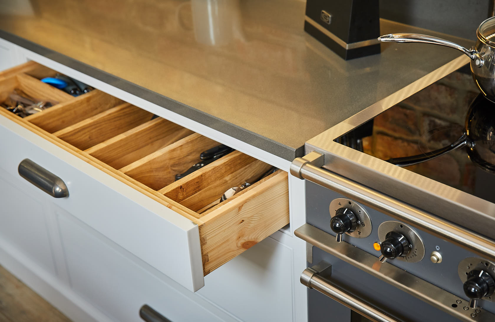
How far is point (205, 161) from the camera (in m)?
1.061
